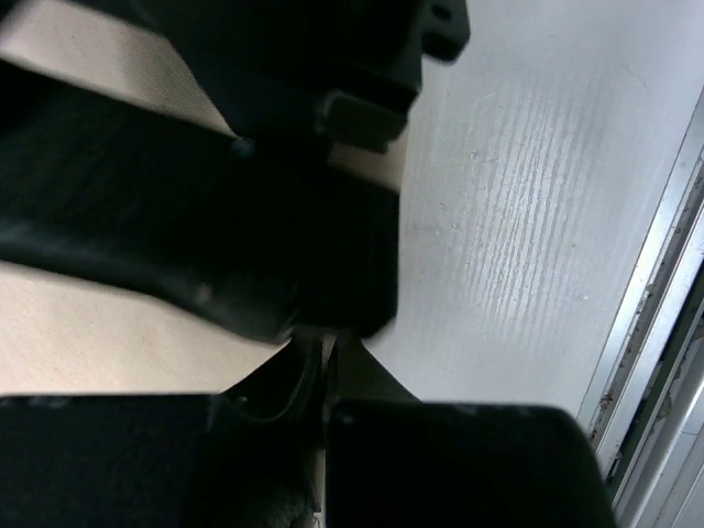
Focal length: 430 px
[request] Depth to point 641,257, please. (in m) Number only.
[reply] 0.188
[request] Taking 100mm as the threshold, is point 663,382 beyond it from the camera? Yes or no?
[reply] yes
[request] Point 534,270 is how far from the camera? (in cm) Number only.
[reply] 19.5
